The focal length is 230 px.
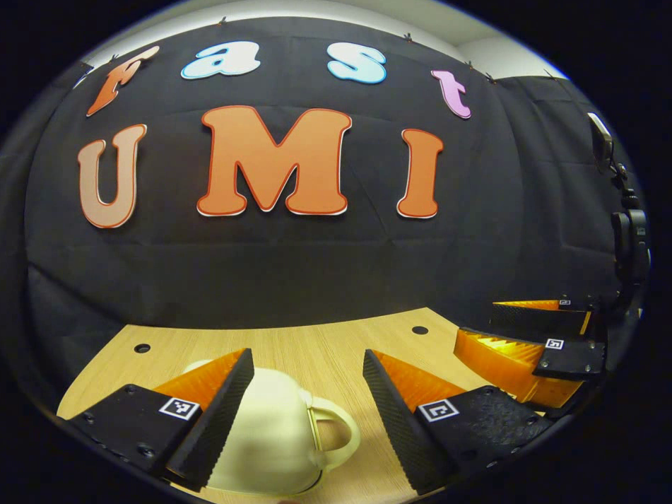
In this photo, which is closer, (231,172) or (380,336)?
(231,172)

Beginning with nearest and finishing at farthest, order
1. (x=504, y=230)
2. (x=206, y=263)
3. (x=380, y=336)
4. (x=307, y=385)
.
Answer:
(x=307, y=385), (x=206, y=263), (x=380, y=336), (x=504, y=230)

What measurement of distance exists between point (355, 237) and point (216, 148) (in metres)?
0.437

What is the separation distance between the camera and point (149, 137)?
13.56 inches

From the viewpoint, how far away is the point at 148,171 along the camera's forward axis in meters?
0.379

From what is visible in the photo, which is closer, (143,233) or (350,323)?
(143,233)

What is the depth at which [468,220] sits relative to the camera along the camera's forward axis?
2.396 feet

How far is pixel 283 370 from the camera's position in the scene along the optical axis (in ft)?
1.506

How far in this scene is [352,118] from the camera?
19.40 inches

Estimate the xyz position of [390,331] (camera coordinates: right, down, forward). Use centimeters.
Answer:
(17.1, 27.3, 63.8)

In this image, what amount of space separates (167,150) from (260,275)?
17.50 inches

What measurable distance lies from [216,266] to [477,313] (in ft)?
3.575

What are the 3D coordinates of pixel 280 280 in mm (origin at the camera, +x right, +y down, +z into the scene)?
(-148, 88, 585)

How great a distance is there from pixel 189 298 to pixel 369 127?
733 mm

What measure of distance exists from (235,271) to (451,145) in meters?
0.811

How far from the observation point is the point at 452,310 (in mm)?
863

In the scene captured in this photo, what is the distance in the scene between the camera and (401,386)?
94 mm

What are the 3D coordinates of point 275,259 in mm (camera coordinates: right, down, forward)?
(-153, 22, 562)

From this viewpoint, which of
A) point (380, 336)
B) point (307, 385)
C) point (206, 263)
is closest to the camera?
point (307, 385)

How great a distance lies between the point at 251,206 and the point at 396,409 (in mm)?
519

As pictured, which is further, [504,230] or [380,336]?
[504,230]

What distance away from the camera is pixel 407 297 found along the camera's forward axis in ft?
2.479

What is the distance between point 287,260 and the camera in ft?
1.878
